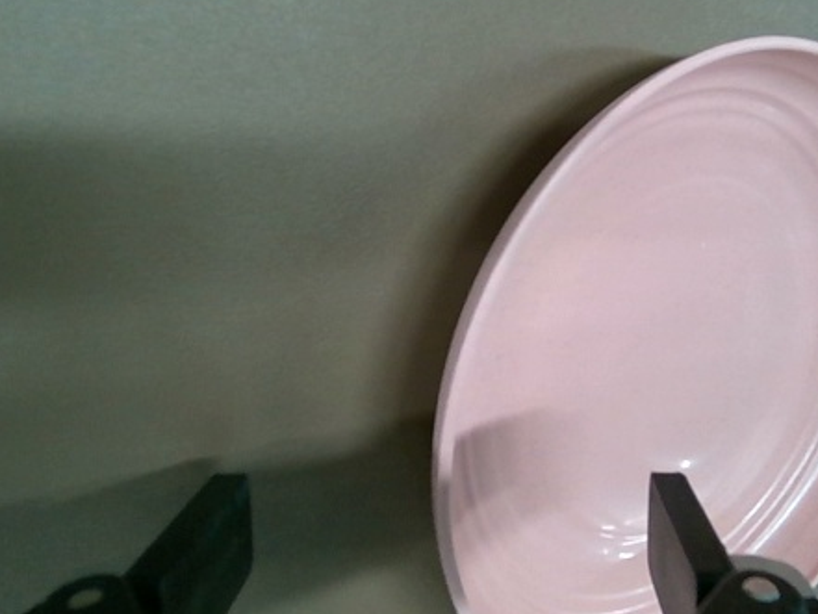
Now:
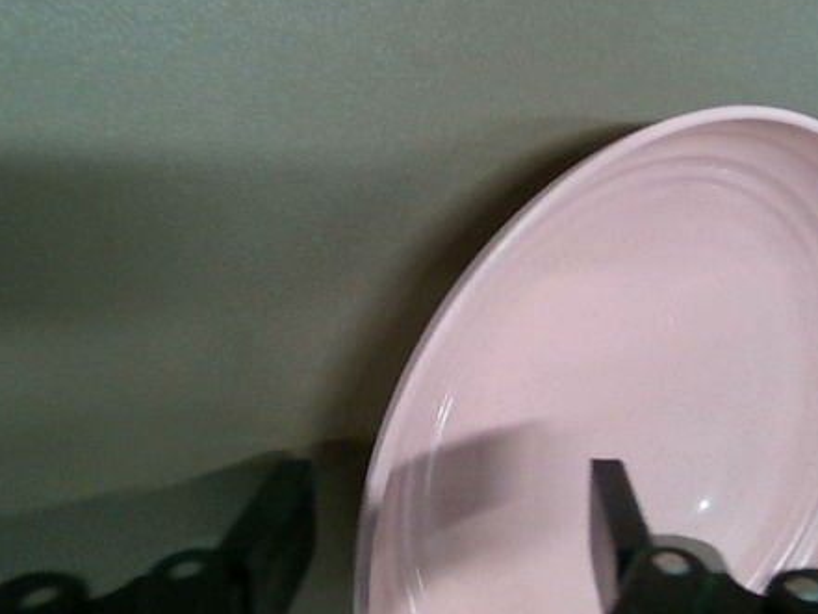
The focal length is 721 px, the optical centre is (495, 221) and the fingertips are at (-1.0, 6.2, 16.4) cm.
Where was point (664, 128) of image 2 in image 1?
[694, 63]
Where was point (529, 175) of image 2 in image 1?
[562, 116]
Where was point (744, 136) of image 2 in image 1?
[770, 67]
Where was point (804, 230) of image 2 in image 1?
out of view
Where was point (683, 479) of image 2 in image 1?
[687, 438]
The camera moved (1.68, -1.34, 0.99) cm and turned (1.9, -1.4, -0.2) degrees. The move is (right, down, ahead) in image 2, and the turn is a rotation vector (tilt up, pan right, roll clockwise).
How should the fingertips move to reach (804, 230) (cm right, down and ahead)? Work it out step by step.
In image 1: out of view, so can't triangulate
Depth ≈ 21.7 cm
Right of the camera = (x − centre x) × depth / focal length = (804 − 495) × 21.7 / 721 = 9.3 cm
Down from the camera = (y − centre y) × depth / focal length = (230 − 221) × 21.7 / 721 = 0.3 cm
Offset = (right, down, depth) − fingertips = (9.3, 0.3, 21.7) − (-1.0, 6.2, 16.4) = (10.3, -5.9, 5.3) cm
Would the fingertips close on that exact spot? no
